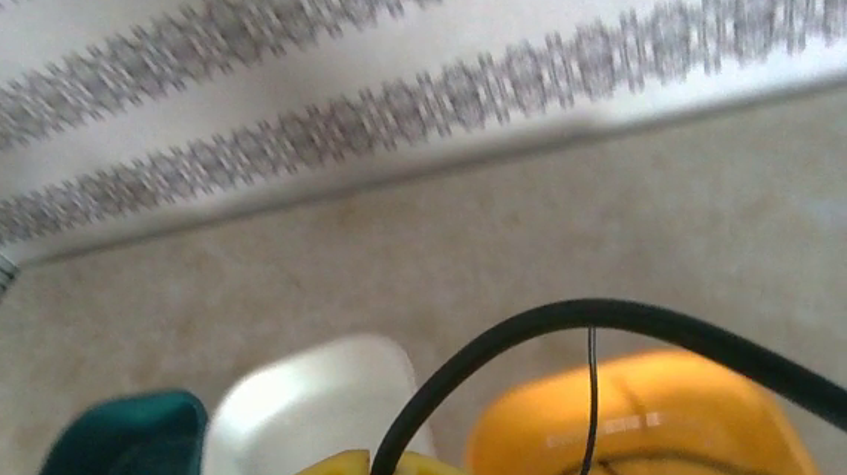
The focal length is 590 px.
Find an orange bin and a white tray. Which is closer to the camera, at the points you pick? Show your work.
Orange bin: pixel (696, 441), depth ~ 34.7 cm
White tray: pixel (330, 398), depth ~ 46.9 cm
Comparison: 34.7 < 46.9
Closer: orange bin
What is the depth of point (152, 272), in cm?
71.3
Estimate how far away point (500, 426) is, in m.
0.35
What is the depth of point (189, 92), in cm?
59.4
